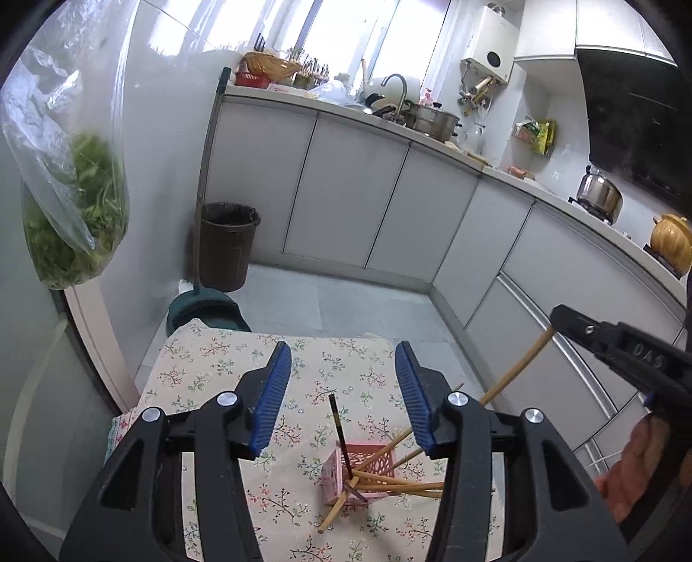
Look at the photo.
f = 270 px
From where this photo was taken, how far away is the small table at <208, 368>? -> 40.7 centimeters.
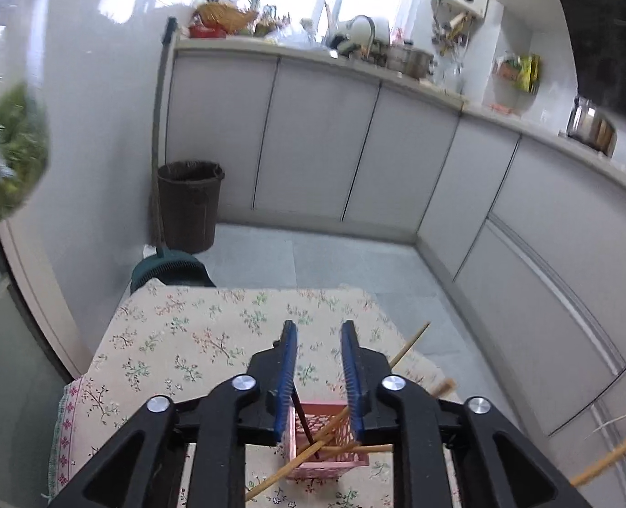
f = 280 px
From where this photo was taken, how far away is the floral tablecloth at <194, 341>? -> 39.7 centimeters.
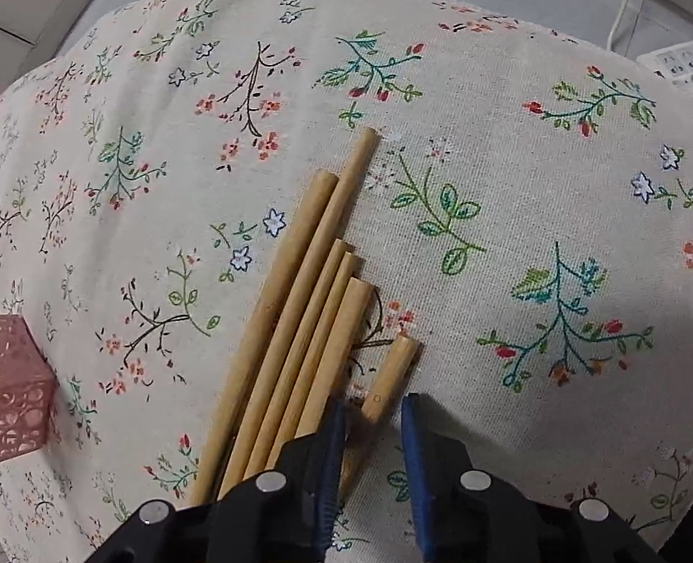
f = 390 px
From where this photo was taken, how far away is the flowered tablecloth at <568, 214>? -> 10.5 centimeters.
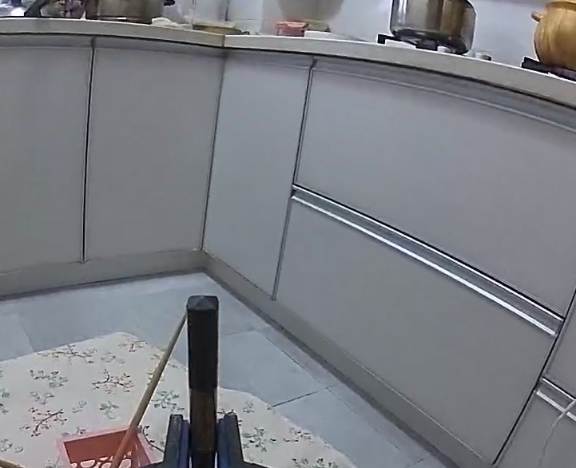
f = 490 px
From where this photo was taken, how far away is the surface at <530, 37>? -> 124.1 centimeters.
